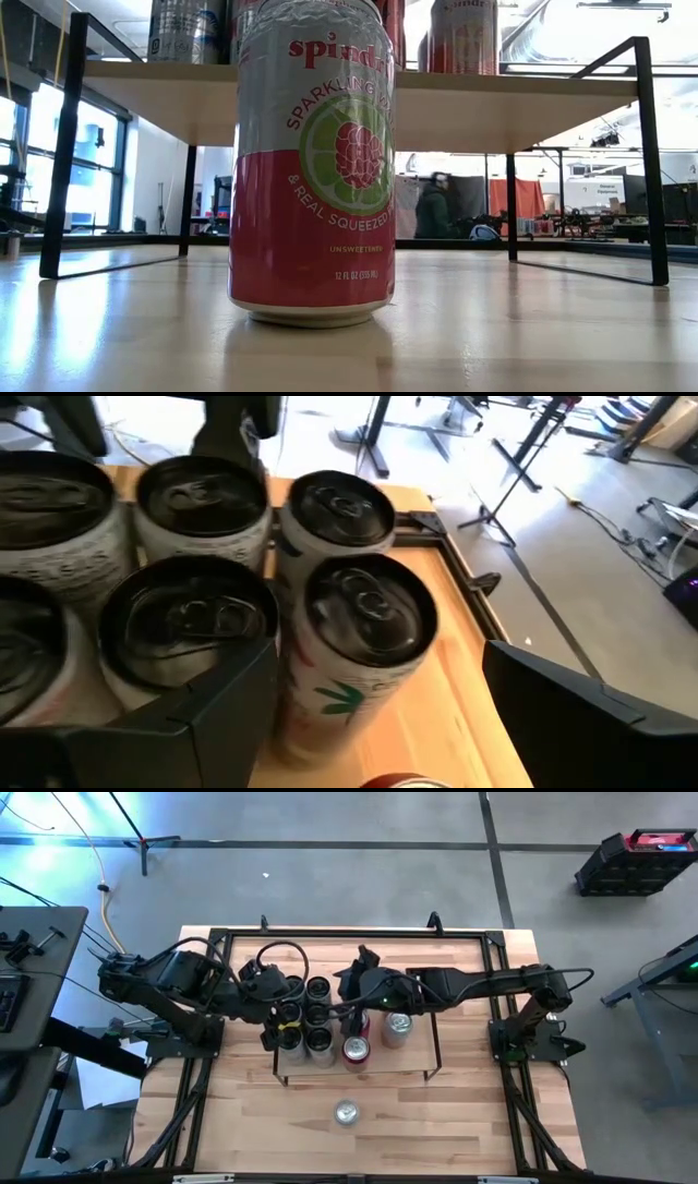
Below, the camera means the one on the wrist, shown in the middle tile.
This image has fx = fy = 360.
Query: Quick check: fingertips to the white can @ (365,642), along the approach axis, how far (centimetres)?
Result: 1.8 cm
